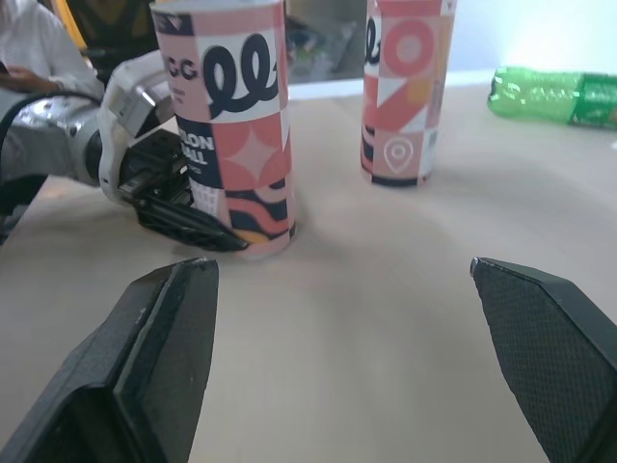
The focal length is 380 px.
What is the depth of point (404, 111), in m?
0.30
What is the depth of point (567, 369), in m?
0.07
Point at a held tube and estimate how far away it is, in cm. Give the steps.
Pixel: (237, 124)
Endpoints: (179, 129), (290, 123)
Size in the image = √((290 − 179)² + (129 − 123)²) = 111 px
True size ≈ 6.4 cm
Distance from the camera = focal length × true size ÷ size in the image = 380 × 6.4 ÷ 111 = 21.9 cm
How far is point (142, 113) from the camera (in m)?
0.22
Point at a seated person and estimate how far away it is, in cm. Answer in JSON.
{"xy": [38, 48], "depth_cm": 127.0}
